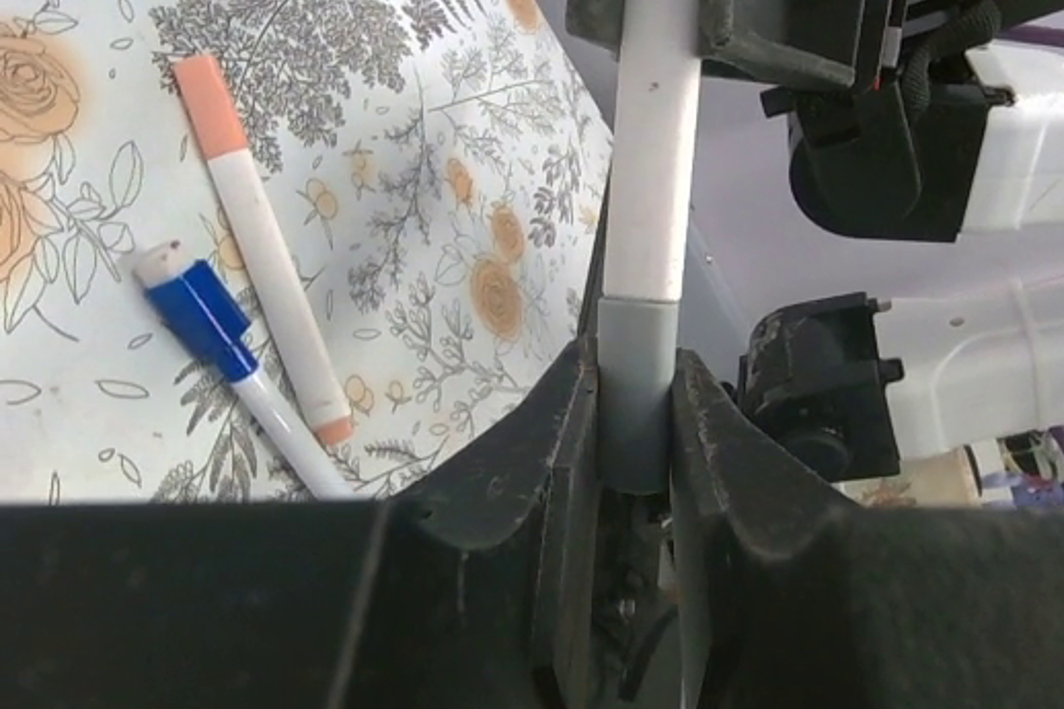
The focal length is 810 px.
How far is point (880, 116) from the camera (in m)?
0.265
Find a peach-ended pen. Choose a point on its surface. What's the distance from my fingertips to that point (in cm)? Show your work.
Where the fingertips would meet: at (633, 364), depth: about 14.9 cm
Peach-ended pen: at (220, 136), depth: about 23.6 cm
Forward = object depth - fingertip depth = 23.6 - 14.9 = 8.7 cm
Right of the fingertips: about -12.3 cm
Down from the fingertips: about -5.6 cm
Straight-line distance = sqrt(forward^2 + right^2 + down^2) = sqrt(8.7^2 + (-12.3)^2 + (-5.6)^2) = 16.1 cm
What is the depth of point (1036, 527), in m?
0.033
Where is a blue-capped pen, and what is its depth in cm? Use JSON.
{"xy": [190, 299], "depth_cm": 20.7}
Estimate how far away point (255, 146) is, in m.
0.259
